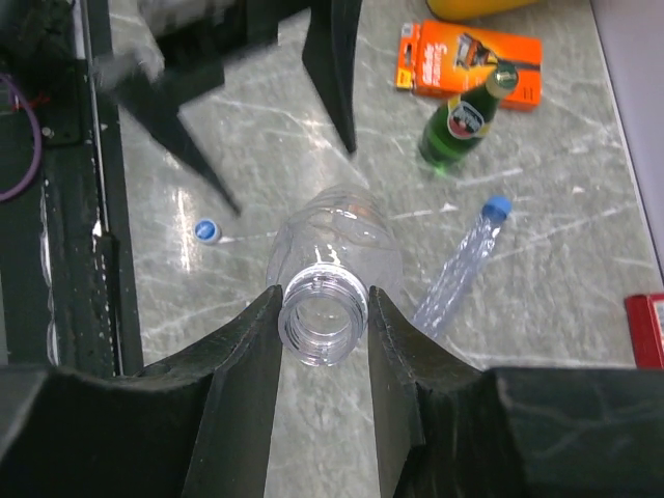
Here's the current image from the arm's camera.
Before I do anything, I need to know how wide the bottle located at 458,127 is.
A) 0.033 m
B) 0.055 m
B)
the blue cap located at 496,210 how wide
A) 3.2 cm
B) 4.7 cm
A)
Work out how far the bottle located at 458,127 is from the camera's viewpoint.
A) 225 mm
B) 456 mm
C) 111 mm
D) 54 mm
B)
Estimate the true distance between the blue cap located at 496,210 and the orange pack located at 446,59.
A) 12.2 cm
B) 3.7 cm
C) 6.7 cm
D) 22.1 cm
D)
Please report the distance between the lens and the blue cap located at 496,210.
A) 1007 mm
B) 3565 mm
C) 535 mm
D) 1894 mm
C)
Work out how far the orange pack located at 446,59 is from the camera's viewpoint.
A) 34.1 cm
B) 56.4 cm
B)
